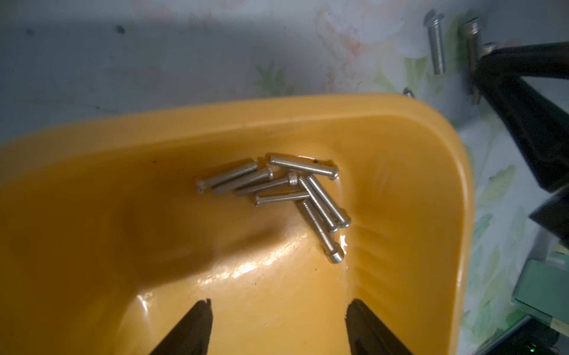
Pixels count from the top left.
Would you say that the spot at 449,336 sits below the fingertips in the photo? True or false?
true
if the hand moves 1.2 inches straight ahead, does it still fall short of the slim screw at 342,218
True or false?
true
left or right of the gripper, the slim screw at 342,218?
right
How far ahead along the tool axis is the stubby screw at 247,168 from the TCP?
1.6 inches
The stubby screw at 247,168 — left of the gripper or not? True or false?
true
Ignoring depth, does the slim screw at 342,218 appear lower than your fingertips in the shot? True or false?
false
